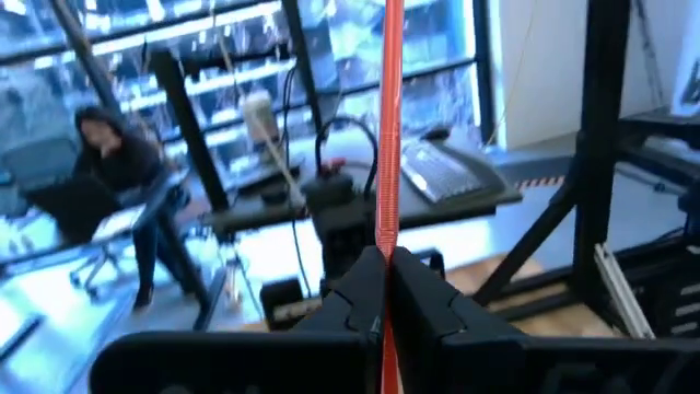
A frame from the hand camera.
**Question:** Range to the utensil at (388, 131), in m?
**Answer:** 0.106m

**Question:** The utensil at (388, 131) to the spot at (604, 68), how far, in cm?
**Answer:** 42.0cm

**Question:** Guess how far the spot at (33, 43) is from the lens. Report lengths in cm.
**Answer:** 250.8cm

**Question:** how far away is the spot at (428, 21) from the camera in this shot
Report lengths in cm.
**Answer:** 299.3cm

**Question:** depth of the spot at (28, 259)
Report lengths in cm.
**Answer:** 153.5cm

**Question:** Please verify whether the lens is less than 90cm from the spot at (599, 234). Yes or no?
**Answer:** Yes

